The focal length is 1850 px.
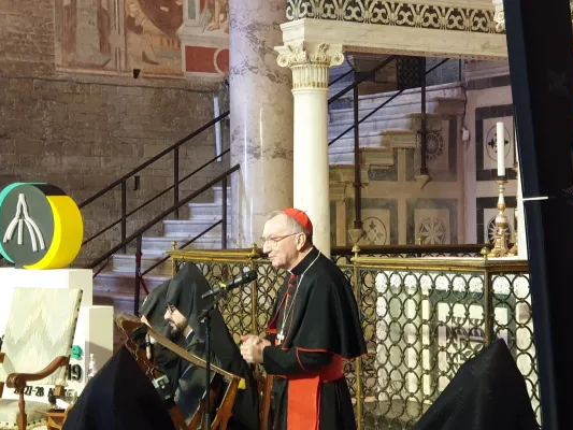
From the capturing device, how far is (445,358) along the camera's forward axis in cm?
1176

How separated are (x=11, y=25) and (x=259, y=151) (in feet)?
18.5

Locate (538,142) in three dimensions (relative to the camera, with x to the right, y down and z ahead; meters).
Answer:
(0.46, -0.13, 3.34)

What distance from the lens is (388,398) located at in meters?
10.9

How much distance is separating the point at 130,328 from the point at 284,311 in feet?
3.28

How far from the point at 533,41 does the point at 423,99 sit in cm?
1576

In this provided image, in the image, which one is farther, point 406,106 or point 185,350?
point 406,106

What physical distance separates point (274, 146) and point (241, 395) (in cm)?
749

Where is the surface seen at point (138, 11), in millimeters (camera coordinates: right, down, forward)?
(-1799, -2470, 22402)

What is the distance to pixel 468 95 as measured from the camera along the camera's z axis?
1918 centimetres

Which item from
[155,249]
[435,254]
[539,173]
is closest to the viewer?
[539,173]

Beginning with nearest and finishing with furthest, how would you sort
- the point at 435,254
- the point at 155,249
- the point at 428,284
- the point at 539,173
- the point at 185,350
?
the point at 539,173, the point at 185,350, the point at 428,284, the point at 435,254, the point at 155,249

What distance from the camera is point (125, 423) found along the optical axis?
3.82 metres

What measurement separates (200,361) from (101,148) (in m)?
13.9

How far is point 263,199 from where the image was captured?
16.1m

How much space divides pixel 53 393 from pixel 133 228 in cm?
1221

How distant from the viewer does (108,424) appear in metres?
3.80

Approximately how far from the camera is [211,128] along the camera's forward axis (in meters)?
23.5

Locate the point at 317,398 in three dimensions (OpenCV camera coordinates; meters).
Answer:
(0.13, 0.75, 7.59)

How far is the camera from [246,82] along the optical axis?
1626 cm

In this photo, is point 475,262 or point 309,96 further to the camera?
point 309,96

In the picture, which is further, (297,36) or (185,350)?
(297,36)

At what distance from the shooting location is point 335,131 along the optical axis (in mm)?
20521
